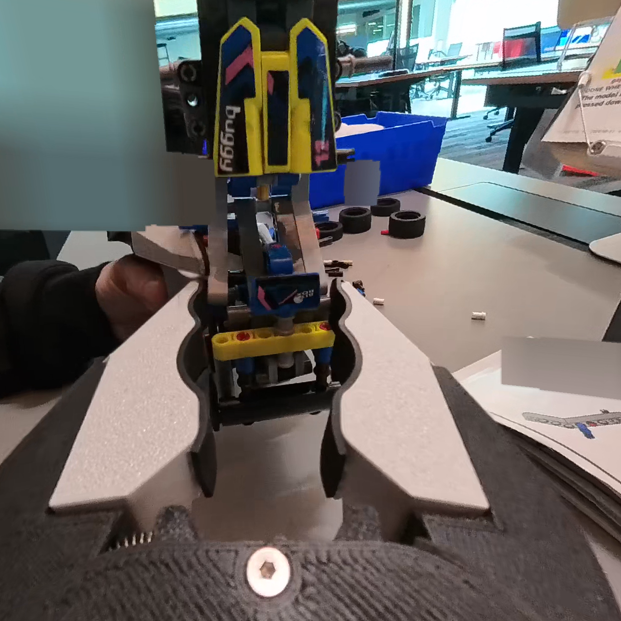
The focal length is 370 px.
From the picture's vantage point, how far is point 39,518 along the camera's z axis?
2.11 inches

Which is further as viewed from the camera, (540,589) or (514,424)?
(514,424)

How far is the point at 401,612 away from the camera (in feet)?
0.15

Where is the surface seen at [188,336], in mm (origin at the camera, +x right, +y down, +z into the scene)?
(-34, 7, 97)

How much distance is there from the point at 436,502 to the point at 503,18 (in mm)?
6470

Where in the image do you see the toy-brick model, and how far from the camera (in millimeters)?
[271,93], 107 millimeters

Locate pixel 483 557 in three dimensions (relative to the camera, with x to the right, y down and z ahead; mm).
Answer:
(25, 37, 58)

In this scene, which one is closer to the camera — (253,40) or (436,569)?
(436,569)

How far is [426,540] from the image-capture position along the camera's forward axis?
2.37 inches

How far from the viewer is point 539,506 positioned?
0.217 ft

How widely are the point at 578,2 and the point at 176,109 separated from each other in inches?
83.95

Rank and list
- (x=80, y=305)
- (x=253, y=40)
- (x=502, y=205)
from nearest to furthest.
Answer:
(x=253, y=40) < (x=80, y=305) < (x=502, y=205)

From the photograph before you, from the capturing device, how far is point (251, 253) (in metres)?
0.13

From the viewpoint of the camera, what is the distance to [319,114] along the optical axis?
0.11m

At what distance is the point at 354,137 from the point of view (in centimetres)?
55.4

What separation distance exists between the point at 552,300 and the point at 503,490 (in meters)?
0.33

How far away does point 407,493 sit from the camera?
0.07 meters

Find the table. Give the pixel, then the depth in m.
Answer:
(493, 268), 0.401 m

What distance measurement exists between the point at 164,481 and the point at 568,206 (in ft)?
2.02
